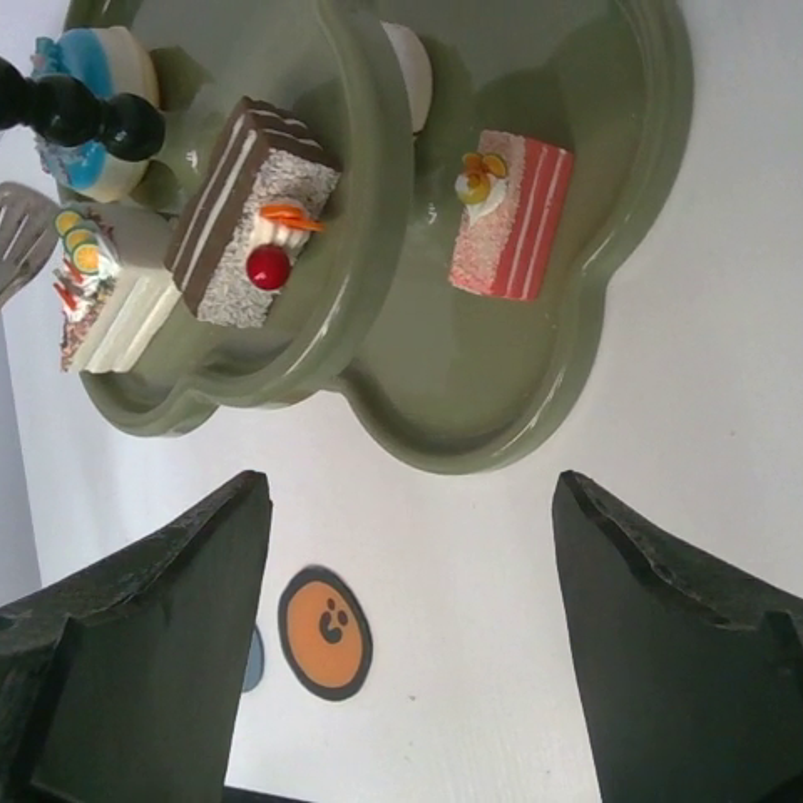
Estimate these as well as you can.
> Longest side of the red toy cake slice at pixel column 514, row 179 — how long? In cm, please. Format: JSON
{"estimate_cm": 6.3}
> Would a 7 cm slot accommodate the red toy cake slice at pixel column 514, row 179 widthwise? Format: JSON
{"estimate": true}
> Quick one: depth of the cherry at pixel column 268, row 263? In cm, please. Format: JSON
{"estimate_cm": 21.1}
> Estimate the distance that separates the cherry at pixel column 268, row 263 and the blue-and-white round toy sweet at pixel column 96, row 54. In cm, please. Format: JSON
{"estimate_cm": 13.6}
